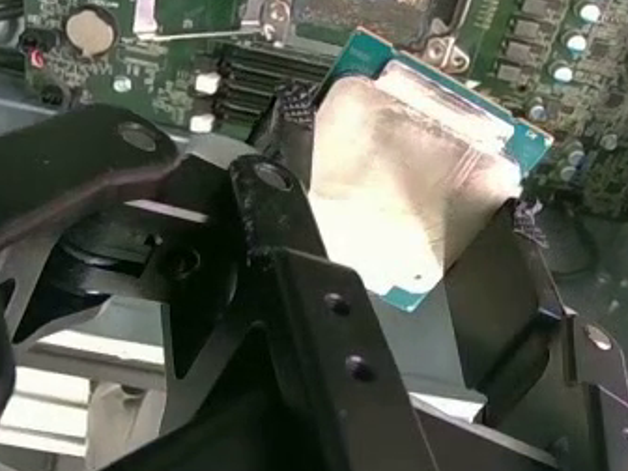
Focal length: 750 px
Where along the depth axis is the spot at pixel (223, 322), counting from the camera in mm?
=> That's 98 mm.
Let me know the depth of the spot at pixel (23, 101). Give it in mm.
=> I'd say 345 mm.
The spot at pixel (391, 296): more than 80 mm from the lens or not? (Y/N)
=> Y
